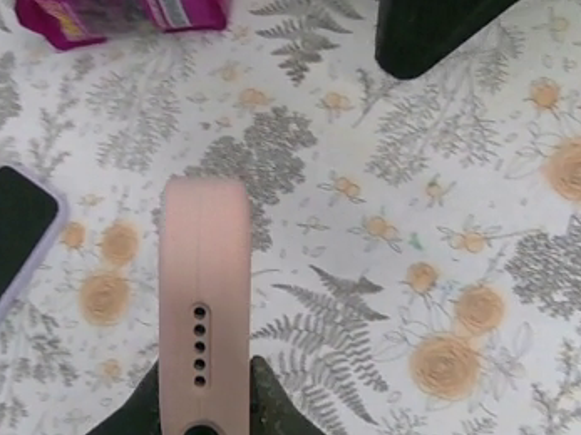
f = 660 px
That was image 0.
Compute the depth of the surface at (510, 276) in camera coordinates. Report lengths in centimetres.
Around 41.5 cm.
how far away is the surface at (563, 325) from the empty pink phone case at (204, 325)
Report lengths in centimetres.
Around 36.7 cm.
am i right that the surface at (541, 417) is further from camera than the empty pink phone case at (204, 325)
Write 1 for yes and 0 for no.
1
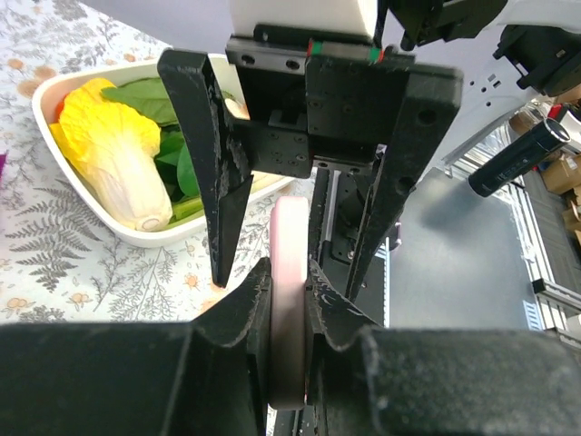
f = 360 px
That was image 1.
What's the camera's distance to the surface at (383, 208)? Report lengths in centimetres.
Around 16.4 cm.
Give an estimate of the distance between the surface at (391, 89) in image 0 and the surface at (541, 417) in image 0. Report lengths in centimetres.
Around 23.0 cm.
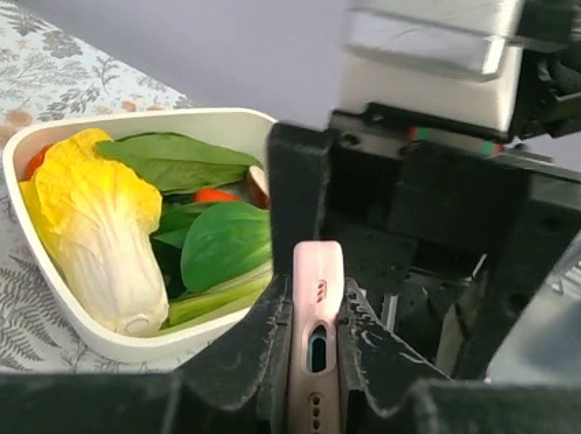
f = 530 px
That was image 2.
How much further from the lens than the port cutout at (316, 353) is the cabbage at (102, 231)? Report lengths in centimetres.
Around 36.4 cm.
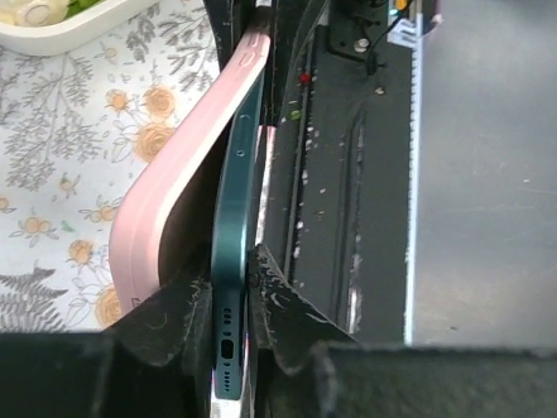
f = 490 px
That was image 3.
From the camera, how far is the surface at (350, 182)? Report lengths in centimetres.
Around 50.2 cm.
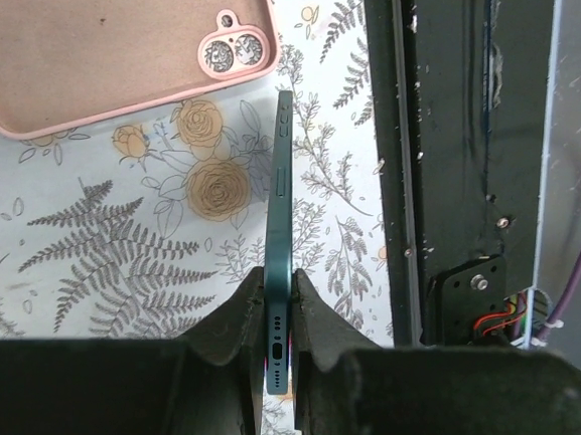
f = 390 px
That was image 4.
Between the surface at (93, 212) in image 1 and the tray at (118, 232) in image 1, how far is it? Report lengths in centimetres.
Around 10.6 cm.
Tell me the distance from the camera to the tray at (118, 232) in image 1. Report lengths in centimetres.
Around 39.4 cm.
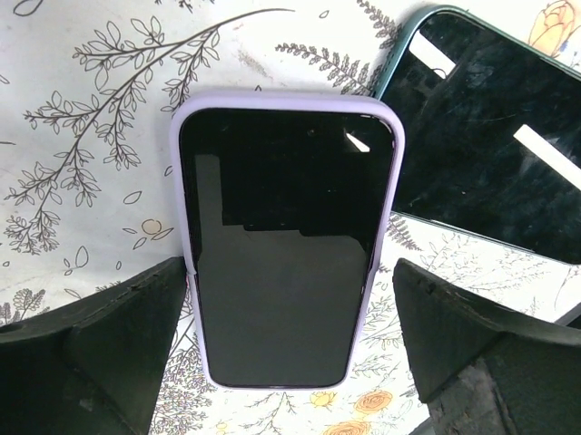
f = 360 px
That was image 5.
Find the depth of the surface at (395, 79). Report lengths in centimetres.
Around 11.5 cm.
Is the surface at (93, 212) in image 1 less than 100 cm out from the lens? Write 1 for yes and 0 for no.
1
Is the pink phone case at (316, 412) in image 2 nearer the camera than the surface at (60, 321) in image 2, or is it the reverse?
The pink phone case at (316, 412) in image 2.
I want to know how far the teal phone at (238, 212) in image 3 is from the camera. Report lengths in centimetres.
Around 11.1 cm.
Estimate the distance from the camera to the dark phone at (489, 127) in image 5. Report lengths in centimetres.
Around 12.9 cm.
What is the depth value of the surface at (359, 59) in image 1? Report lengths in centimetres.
Around 13.5 cm.
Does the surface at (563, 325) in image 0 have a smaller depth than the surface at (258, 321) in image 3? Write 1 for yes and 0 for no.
0
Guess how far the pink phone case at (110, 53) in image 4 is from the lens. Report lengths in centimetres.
Around 19.8 cm.
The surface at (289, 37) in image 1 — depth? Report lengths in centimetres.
Around 14.5 cm.
